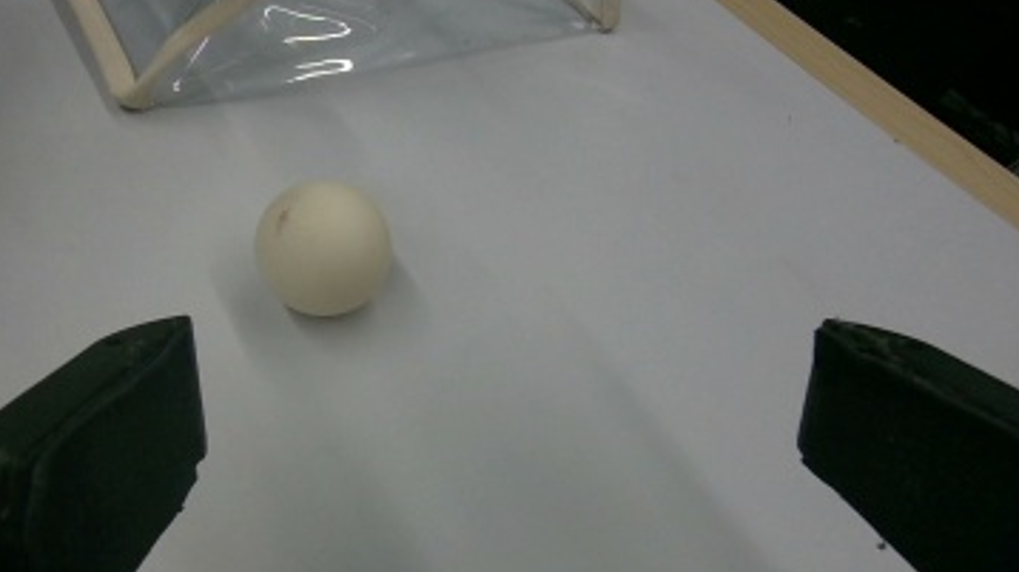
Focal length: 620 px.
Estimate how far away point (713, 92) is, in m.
0.309
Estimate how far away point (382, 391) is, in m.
0.181
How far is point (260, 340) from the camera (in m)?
0.184
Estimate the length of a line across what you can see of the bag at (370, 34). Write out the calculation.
Physical span ≈ 21.6 cm
Edges: (86, 34), (562, 34)
Apparent span = 562 − 86 = 476 px
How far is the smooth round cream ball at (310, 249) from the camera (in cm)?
17.1
